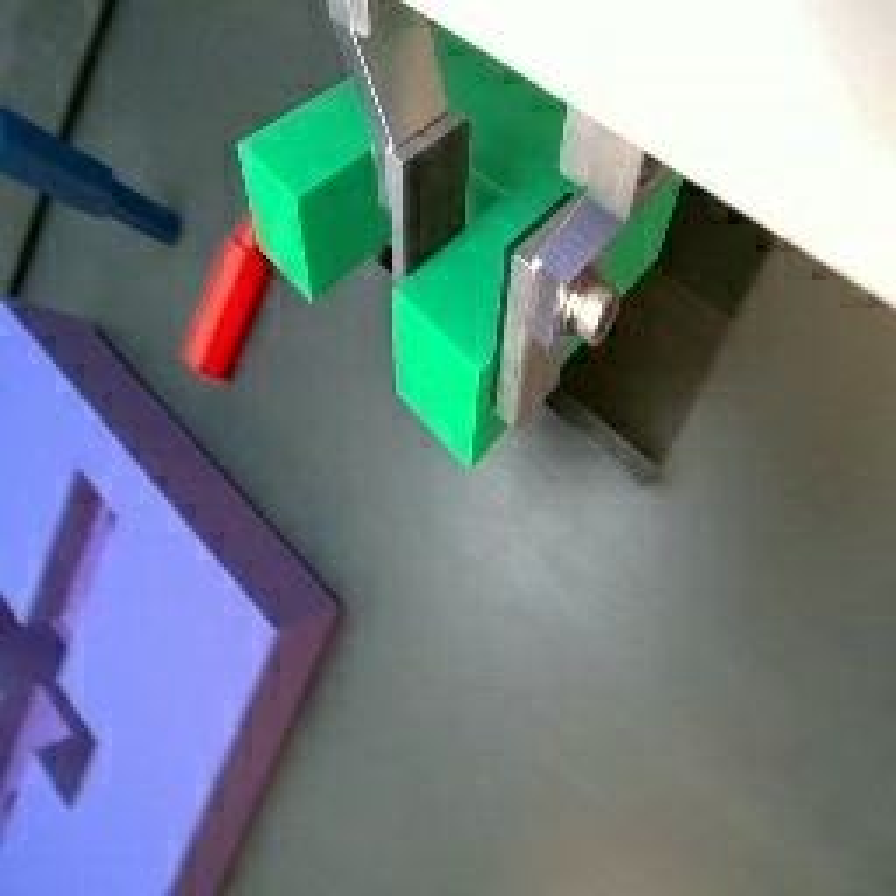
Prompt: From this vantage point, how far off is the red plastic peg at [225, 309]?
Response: 28.7 centimeters

